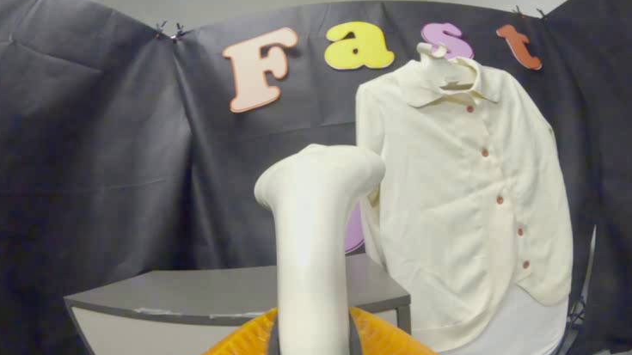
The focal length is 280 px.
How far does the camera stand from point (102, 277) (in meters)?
0.47

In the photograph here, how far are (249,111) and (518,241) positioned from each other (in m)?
0.83

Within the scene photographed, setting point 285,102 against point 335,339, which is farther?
point 285,102

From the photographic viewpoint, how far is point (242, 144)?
856 mm

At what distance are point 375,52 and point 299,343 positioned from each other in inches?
40.00

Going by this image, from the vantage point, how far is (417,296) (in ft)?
1.27

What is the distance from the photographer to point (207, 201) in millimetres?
796

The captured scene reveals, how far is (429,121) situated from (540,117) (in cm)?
30.6

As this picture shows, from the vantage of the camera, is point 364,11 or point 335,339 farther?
point 364,11

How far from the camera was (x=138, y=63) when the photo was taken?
0.71 m

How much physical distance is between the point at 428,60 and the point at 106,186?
832mm

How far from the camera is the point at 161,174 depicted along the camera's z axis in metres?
0.71

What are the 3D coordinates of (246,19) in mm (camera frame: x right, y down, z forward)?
(-280, -738, 948)

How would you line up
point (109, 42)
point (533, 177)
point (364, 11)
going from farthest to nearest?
point (364, 11), point (109, 42), point (533, 177)

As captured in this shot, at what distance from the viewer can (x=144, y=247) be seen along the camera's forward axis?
595 mm

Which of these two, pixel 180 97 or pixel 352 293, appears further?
pixel 180 97

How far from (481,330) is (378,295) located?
0.28 metres

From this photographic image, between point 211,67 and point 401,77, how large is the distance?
27.54 inches

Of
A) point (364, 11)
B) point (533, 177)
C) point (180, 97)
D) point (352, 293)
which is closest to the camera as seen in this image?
point (352, 293)

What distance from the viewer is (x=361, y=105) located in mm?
522

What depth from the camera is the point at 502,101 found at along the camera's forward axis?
1.595ft

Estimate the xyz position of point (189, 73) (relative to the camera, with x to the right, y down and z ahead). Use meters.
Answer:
(-0.459, -0.440, 0.892)

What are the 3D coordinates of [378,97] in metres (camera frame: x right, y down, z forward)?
(0.119, -0.176, 0.510)
